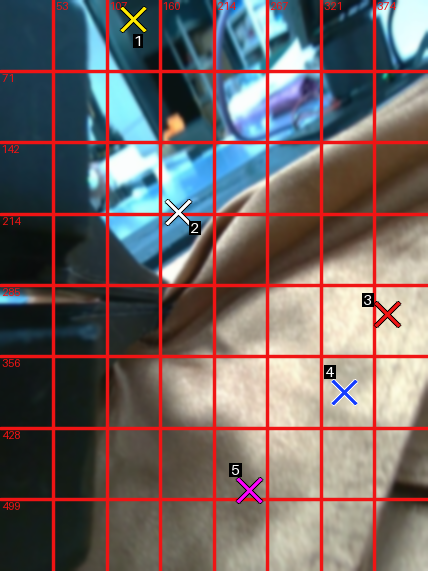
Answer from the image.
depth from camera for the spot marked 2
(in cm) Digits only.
37.1

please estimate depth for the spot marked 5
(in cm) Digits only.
7.3

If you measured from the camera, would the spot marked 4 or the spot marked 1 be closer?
spot marked 4

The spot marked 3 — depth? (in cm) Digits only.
9.3

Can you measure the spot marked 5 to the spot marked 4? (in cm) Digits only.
2.7

